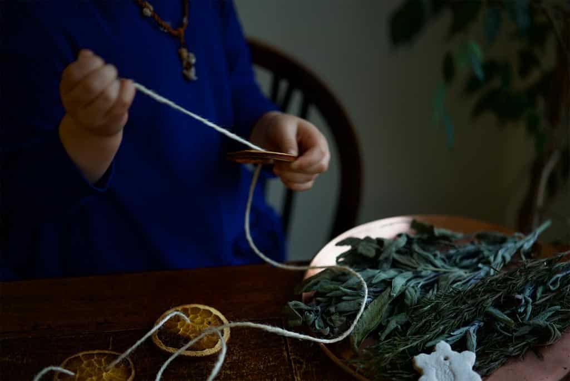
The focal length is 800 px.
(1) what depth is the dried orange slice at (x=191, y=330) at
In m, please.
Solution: about 0.69 m
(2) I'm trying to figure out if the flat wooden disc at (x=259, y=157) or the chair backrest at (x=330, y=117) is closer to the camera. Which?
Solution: the flat wooden disc
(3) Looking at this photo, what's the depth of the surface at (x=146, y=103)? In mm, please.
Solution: about 812 mm
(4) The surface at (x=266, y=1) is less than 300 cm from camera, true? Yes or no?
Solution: yes
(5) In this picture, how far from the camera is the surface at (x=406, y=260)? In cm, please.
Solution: about 75 cm
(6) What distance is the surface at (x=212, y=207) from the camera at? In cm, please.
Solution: about 88 cm
